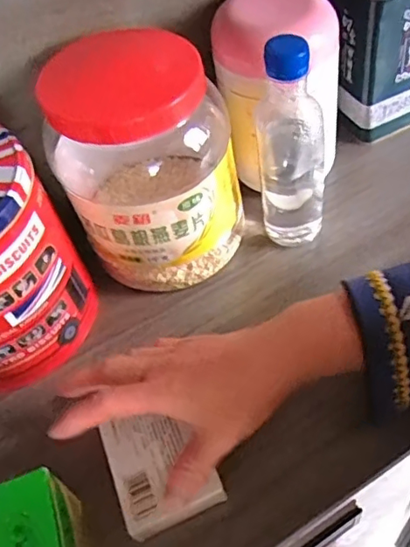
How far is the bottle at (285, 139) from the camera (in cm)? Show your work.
Endpoints: (284, 33), (299, 245)
True size: about 17.7 cm
Apparent size = sqrt((299 - 284)^2 + (245 - 33)^2) = 213 px
Focal length: about 550 px
Distance from the camera = focal length * true size / apparent size = 550 * 17.7 / 213 = 45.7 cm
